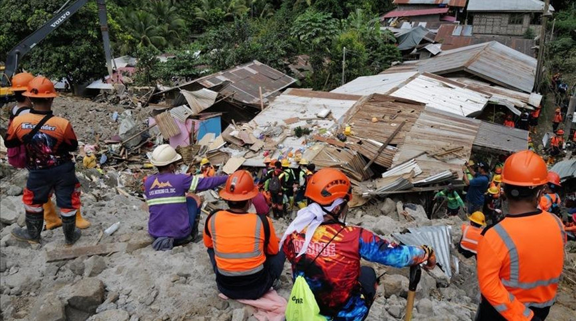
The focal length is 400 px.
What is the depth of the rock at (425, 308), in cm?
394.7
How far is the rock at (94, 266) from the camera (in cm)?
428.5
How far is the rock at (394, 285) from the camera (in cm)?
426.6
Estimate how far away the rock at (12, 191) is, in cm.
600.4
